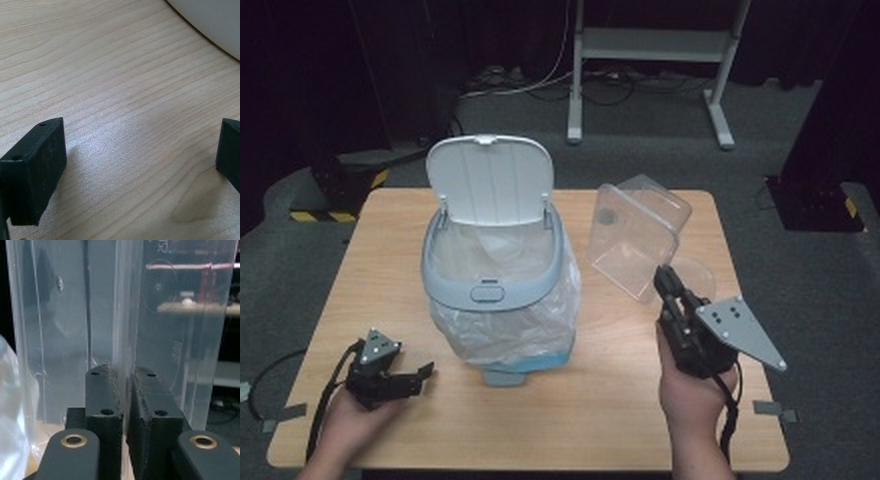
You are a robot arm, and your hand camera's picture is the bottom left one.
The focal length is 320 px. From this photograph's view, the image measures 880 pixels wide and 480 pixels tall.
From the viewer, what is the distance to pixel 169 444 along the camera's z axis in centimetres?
7.8

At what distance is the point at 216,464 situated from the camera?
0.212ft

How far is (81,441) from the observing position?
0.071 metres

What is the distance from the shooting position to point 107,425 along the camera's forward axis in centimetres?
7.8

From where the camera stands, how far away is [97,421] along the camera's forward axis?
0.256 feet

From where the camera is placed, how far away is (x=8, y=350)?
0.261 meters

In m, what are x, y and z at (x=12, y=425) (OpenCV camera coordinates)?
(-0.089, 0.055, 0.251)

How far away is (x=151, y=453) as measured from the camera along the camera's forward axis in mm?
78

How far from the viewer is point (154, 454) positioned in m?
0.078

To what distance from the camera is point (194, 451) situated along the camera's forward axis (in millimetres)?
69
